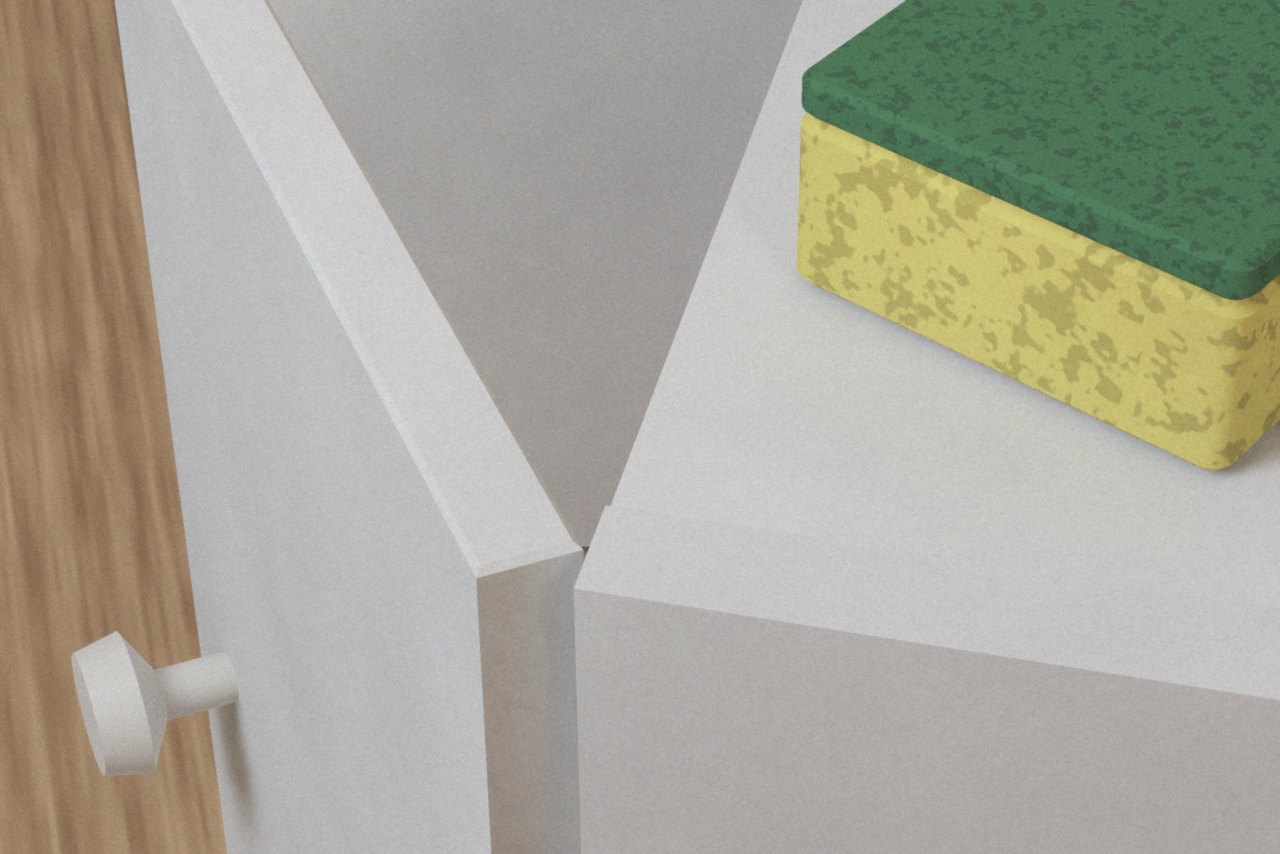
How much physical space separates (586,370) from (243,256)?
35.5 centimetres

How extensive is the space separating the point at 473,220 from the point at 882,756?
0.43 metres

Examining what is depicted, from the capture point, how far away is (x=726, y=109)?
78.9cm

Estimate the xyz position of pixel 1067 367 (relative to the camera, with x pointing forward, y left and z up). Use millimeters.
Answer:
(404, -55, 8)

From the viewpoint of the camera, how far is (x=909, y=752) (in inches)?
15.23

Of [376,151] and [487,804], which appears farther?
[376,151]

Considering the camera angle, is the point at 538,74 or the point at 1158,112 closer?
the point at 1158,112

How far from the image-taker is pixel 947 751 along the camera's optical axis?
38.5 cm

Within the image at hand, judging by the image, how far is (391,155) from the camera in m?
0.79

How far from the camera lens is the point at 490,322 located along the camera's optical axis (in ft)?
2.70

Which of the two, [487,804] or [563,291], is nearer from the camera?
[487,804]

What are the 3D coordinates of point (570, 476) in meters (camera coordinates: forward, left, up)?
(0.859, 0.019, -0.013)

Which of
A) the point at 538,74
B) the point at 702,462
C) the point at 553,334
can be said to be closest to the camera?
the point at 702,462

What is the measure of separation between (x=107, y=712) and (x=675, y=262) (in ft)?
0.89

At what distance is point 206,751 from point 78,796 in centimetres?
3.5

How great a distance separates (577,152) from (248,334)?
0.30m

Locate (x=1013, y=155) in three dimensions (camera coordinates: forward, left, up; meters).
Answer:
(0.395, -0.047, 0.034)

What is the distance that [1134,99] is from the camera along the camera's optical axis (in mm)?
405

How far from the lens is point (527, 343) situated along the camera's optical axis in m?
0.83

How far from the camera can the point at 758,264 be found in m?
0.43

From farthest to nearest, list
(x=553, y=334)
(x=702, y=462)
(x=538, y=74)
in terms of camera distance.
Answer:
(x=553, y=334) > (x=538, y=74) > (x=702, y=462)

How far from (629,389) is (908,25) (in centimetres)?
42.8

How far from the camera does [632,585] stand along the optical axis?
1.258 feet
